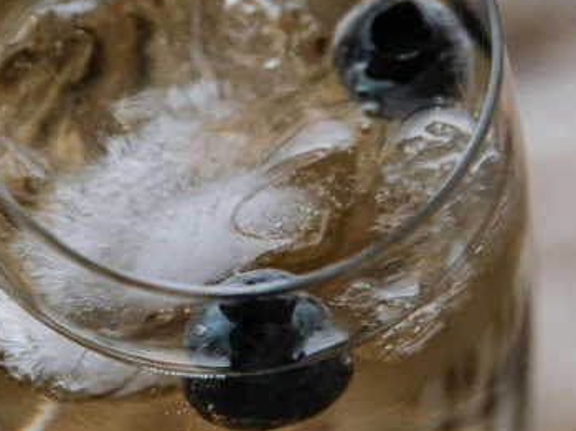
* **the blueberry at pixel (261, 359)_width (cm):** 1.5
* **direct distance the blueberry at pixel (261, 359)–the glass rim at pixel (182, 286) (cm):** 1.3
* **the blueberry at pixel (261, 359) z-depth (cm):** 26.4
